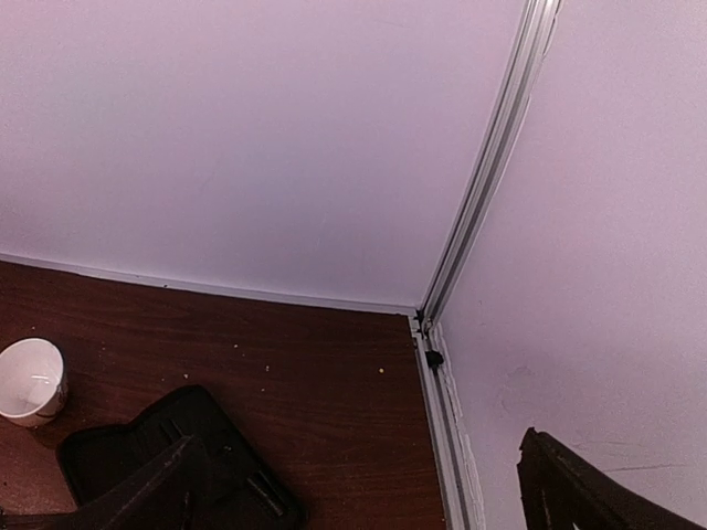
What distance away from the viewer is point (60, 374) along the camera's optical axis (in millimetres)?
330

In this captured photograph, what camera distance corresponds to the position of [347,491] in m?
0.371

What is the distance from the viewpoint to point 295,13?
361 mm

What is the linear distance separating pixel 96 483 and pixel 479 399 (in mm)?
481

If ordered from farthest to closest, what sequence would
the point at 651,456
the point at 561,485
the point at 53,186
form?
1. the point at 53,186
2. the point at 651,456
3. the point at 561,485

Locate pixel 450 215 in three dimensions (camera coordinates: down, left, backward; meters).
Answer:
(-0.070, -0.136, -0.545)

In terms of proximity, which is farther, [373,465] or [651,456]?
[373,465]

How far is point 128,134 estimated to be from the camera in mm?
428

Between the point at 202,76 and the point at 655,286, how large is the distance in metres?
0.516

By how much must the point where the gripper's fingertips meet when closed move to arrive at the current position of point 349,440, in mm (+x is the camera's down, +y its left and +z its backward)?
(164, 13, -335)

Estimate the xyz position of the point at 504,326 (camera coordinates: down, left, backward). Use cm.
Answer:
(7.9, -18.1, -43.9)

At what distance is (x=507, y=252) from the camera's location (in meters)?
0.448

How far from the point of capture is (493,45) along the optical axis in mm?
391

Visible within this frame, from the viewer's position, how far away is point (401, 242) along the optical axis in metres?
0.570

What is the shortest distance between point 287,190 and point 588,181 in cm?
37.4

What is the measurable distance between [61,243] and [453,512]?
0.737 m

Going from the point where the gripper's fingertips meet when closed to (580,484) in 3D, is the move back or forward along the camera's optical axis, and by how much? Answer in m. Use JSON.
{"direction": "back", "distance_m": 0.028}

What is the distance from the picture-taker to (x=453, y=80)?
420 mm

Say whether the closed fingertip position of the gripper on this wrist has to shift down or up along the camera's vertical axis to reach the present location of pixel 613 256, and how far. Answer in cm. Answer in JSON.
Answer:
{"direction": "up", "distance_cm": 6.0}

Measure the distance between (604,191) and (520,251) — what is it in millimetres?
147

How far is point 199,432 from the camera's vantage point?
374 mm

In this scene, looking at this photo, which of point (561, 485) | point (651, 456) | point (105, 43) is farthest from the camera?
point (105, 43)

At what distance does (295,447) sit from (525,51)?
1.826 ft

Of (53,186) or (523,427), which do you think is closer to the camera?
(523,427)

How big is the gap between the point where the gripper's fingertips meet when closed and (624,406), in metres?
0.260

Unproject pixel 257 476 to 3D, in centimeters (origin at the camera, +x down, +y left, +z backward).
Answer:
(23.0, 10.8, -34.8)

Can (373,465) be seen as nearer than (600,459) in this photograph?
No
